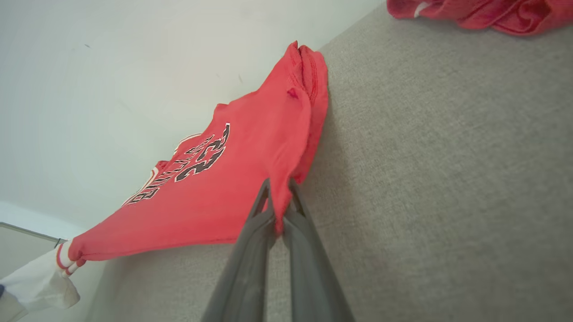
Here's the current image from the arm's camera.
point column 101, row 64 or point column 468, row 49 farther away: Point column 101, row 64.
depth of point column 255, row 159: 7.8 inches.
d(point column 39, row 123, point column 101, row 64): 11.9 inches.
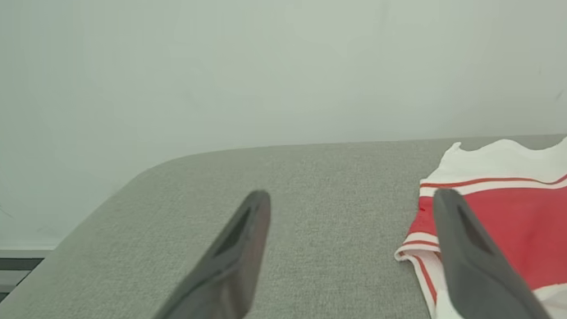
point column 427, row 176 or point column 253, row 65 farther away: Point column 253, row 65.
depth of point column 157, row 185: 19.4 inches.
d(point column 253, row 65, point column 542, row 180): 18.9 inches.
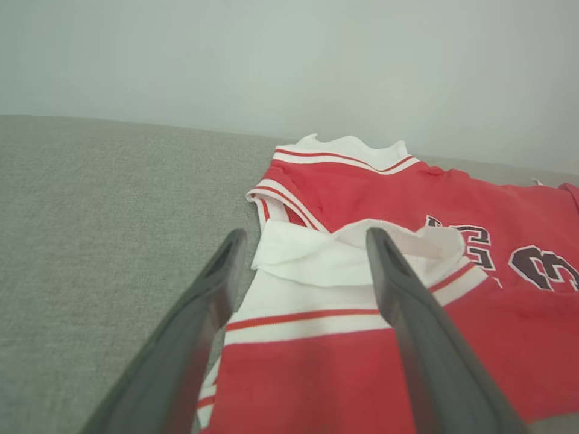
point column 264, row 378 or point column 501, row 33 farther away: Point column 501, row 33.
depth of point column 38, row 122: 12.4 inches.
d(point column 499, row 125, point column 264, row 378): 26.8 inches.
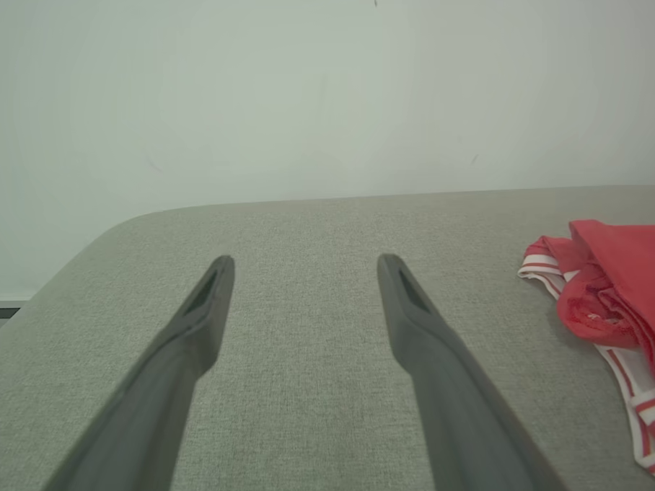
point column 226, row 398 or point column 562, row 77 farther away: Point column 562, row 77.
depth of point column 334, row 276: 12.7 inches.
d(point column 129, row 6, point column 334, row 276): 22.6 inches.
